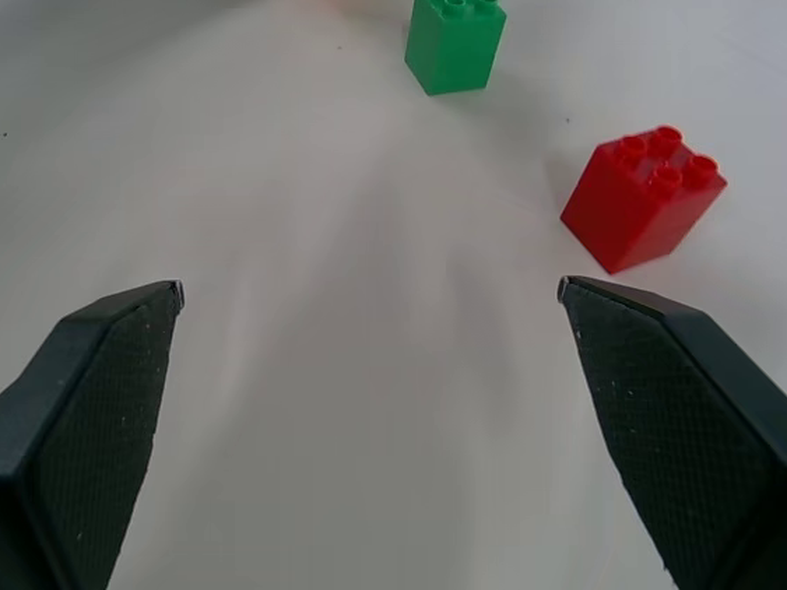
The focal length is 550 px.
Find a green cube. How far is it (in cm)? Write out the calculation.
Position in the image: (457, 27)
Edges: (409, 28), (497, 44)
Size in pixels = √((497 − 409)² + (44 − 28)²) = 89 px
Actual size ≈ 4.2 cm
Depth = focal length × actual size ÷ size in pixels = 550 × 4.2 ÷ 89 = 26.0 cm
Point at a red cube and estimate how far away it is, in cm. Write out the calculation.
Position in the image: (646, 188)
Edges: (590, 250), (682, 143)
Size in pixels = √((682 − 590)² + (250 − 143)²) = 141 px
Actual size ≈ 4.8 cm
Depth = focal length × actual size ÷ size in pixels = 550 × 4.8 ÷ 141 = 18.7 cm
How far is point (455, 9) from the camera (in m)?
0.232
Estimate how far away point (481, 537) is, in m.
0.143
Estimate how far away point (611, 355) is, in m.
0.086
